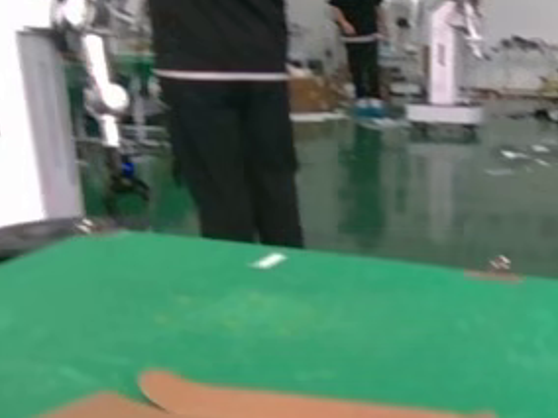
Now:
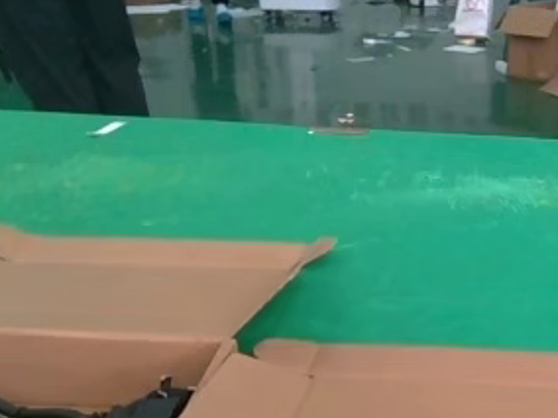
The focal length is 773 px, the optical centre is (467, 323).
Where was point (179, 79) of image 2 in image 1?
[327, 183]
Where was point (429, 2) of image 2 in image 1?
out of view
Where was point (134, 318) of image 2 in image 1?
out of view
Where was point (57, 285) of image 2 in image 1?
out of view
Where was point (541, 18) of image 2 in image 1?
out of view
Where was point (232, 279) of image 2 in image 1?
out of view
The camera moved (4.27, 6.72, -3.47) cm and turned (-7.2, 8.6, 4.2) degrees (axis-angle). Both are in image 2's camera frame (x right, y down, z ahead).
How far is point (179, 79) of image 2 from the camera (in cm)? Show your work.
In image 1: (327, 183)
Lens distortion: small
Corrected for the turn = (327, 183) rotated by (7.2, -8.6, -4.2) degrees = (182, 88)
Parallax in y = 88 - 79 = 9 px, too small to triangulate
Depth by eye ≈ 393.6 cm
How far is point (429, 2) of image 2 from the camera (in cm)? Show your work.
In image 1: out of view, so can't triangulate
Depth by eye ≈ 597.5 cm
